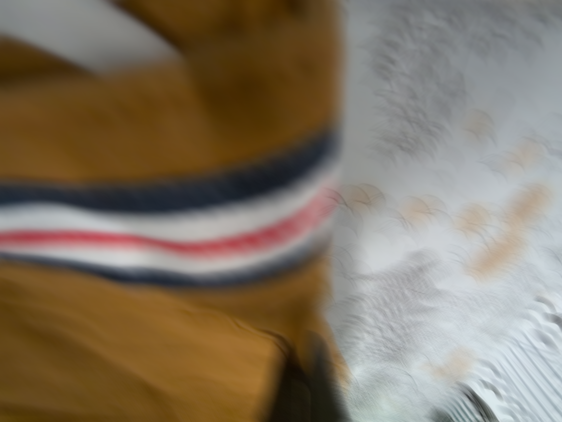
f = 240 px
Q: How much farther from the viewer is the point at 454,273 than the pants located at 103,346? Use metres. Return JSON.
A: {"estimate_m": 0.062}
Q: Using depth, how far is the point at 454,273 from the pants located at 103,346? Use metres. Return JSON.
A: {"estimate_m": 0.195}
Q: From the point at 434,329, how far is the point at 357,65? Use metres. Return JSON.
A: {"estimate_m": 0.219}
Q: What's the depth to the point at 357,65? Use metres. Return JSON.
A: {"estimate_m": 0.072}
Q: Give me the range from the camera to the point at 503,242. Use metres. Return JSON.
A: {"estimate_m": 0.149}
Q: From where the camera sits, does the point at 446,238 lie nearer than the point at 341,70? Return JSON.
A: {"estimate": false}
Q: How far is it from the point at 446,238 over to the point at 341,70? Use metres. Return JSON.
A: {"estimate_m": 0.112}
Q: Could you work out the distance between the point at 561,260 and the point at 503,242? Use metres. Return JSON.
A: {"estimate_m": 0.105}
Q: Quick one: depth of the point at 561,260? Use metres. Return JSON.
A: {"estimate_m": 0.189}
